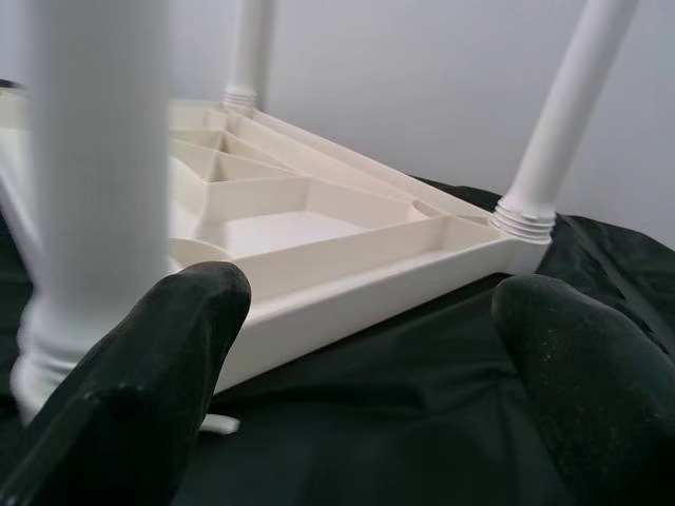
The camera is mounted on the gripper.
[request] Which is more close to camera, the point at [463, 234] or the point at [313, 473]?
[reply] the point at [313, 473]
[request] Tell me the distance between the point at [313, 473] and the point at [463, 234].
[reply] approx. 27.2 cm
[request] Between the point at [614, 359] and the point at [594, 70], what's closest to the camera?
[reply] the point at [614, 359]
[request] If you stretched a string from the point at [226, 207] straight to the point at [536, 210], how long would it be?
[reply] approx. 26.1 cm
